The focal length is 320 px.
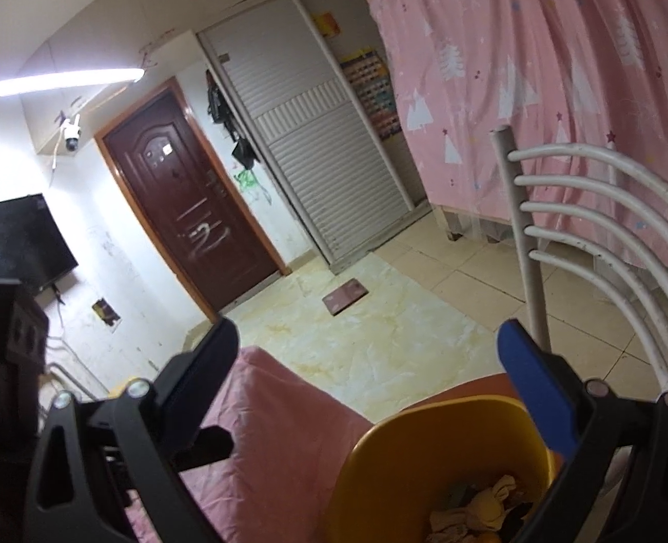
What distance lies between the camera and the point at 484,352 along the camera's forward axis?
105.5 centimetres

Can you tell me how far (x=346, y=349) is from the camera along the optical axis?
153.0 centimetres

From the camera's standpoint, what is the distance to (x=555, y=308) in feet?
3.215

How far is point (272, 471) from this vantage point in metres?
0.261

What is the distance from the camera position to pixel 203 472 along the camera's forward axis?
0.780 ft

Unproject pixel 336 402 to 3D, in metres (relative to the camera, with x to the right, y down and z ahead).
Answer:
(0.000, 0.192, 0.434)

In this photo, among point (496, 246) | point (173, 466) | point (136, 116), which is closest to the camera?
point (173, 466)

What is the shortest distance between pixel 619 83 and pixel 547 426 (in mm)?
980

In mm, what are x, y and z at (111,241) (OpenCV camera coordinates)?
(-1905, -187, 2197)

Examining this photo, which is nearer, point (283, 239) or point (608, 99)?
point (608, 99)

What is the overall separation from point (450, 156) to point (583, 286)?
2.736 feet

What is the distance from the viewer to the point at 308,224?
6.940ft

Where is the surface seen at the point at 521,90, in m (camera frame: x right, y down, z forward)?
(0.638, -0.618, 0.817)

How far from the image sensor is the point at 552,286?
3.488 ft

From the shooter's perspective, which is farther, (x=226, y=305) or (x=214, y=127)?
(x=226, y=305)

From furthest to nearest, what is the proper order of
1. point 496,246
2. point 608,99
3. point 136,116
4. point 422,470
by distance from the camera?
point 136,116 > point 496,246 > point 608,99 > point 422,470

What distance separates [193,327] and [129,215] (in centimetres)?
116.2

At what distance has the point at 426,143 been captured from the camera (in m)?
1.440

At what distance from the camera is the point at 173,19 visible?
1.386 m

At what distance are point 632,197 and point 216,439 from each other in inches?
12.62

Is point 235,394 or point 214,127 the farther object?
point 214,127

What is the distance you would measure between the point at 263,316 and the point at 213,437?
89.98 inches

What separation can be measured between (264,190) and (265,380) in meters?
2.383
